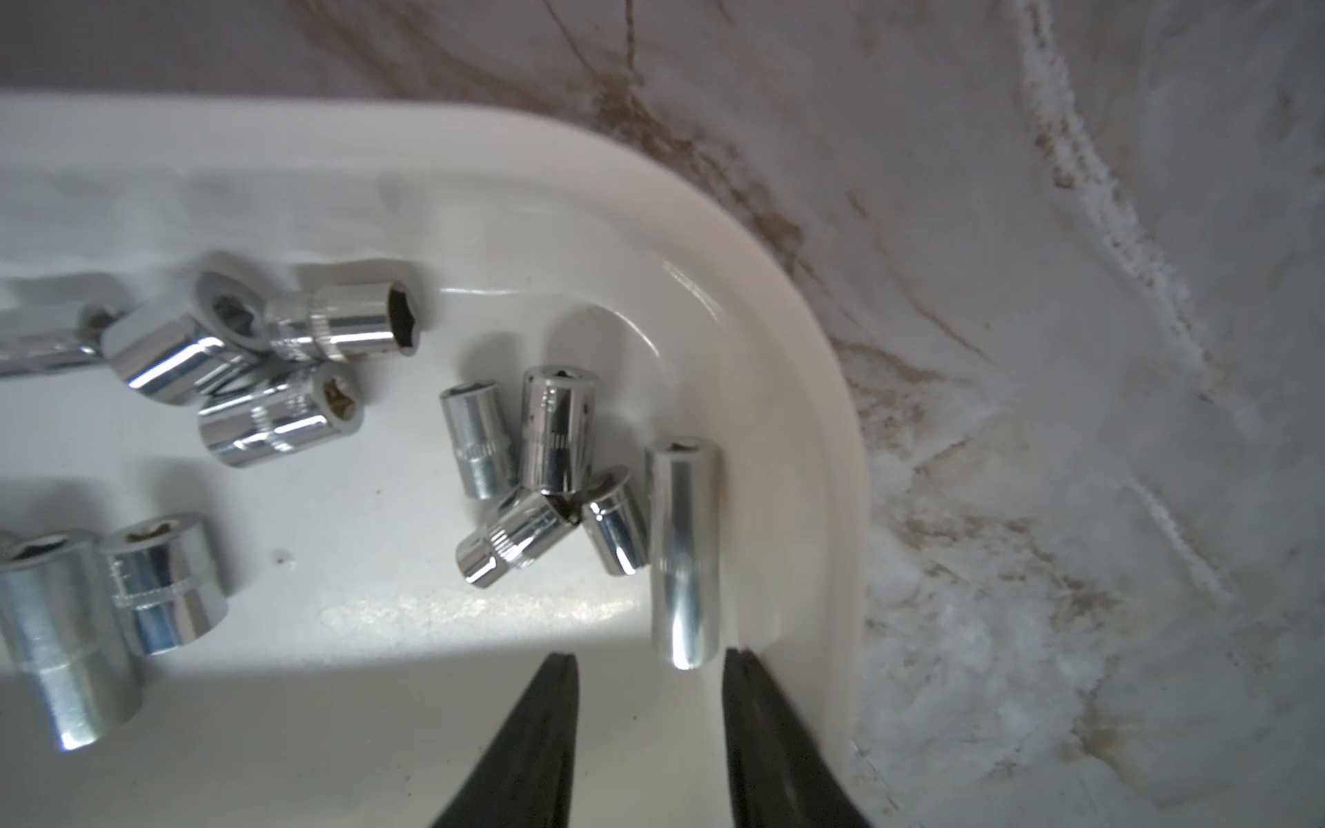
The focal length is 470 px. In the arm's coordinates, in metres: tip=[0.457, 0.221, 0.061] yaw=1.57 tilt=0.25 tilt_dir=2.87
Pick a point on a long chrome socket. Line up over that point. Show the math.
Long chrome socket: pixel (683, 458)
Spot straight below the gripper: (649, 600)
Offset right in the picture: about 0.008 m
Offset up in the picture: about 0.036 m
Picture right, in the arm's axes = (cos(yaw), sin(yaw)) = (cos(1.57), sin(1.57)) = (0.001, 1.000)
Picture up, in the arm's axes = (-sin(yaw), cos(yaw)) = (-1.000, 0.001)
Move = offset right * picture right + offset up * picture up = 0.008 * (0.001, 1.000) + 0.036 * (-1.000, 0.001) = (-0.036, 0.008) m
New position = tip + move = (0.457, 0.221) + (-0.036, 0.008) = (0.421, 0.229) m
Distance to move = sqrt((-0.036)^2 + 0.008^2) = 0.037 m
Lined up before moving (within 0.02 m)? 0.037 >= 0.02, so no
